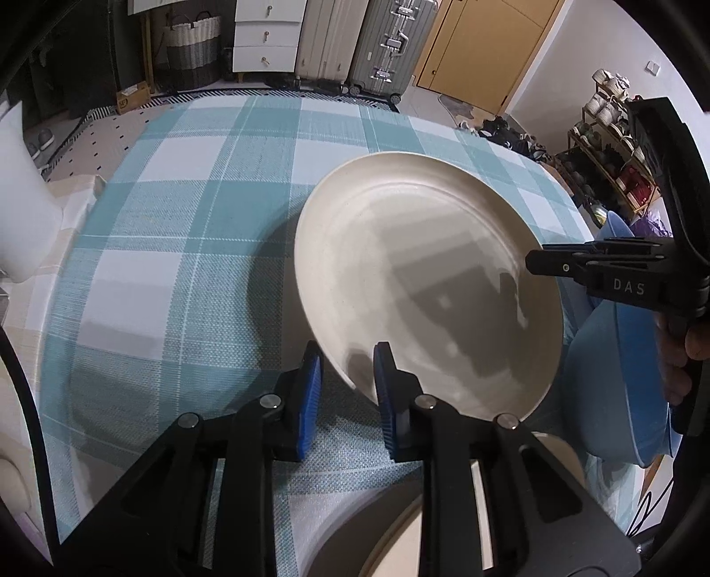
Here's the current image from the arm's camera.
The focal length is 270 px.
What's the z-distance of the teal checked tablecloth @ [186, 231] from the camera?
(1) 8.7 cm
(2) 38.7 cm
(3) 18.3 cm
(3) 18.3 cm
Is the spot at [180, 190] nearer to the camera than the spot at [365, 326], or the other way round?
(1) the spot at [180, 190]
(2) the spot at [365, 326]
(2) the spot at [365, 326]
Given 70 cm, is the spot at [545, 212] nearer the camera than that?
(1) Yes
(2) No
(1) Yes
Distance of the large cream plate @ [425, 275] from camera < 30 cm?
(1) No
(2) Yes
(2) Yes
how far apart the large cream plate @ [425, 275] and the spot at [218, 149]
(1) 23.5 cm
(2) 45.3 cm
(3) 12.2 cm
(1) 23.5 cm
